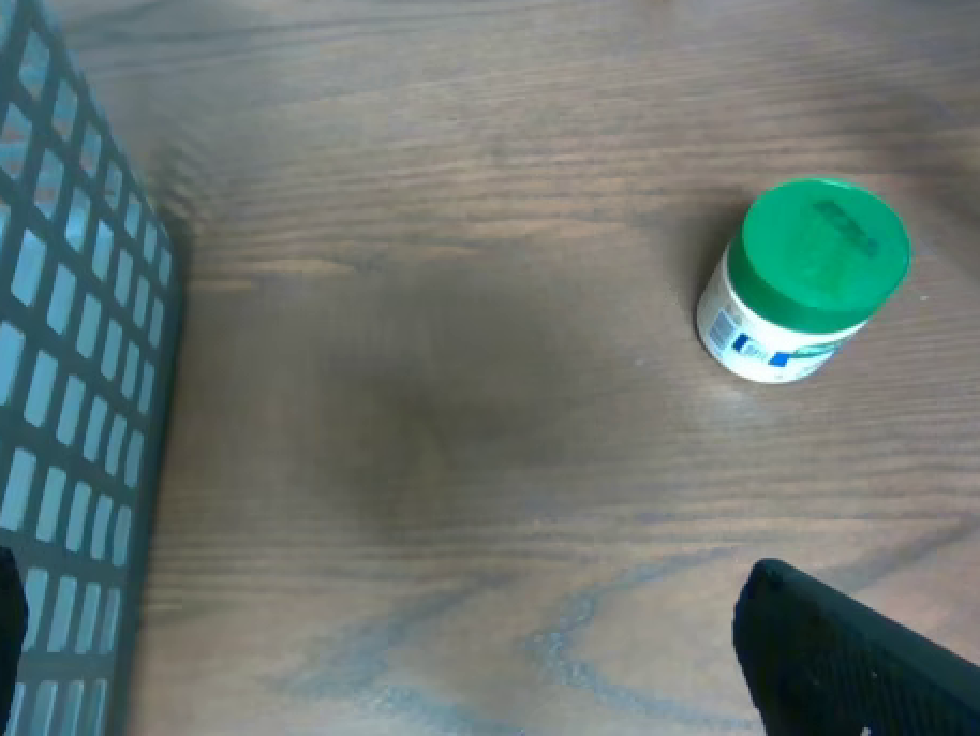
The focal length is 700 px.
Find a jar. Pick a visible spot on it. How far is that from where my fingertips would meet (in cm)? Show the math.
Where the fingertips would meet: at (387, 597), depth ≈ 9.5 cm
Jar: at (813, 262), depth ≈ 28.8 cm
Ahead = object depth - fingertip depth = 28.8 - 9.5 = 19.3 cm
Right of the fingertips ≈ 17.6 cm
Down from the fingertips ≈ -7.0 cm
Distance = √(ahead² + right² + down²) = √(19.3² + 17.6² + (-7.0)²) = 27.0 cm
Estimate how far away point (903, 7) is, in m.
0.44
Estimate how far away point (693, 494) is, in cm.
33.8
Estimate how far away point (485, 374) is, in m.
0.38
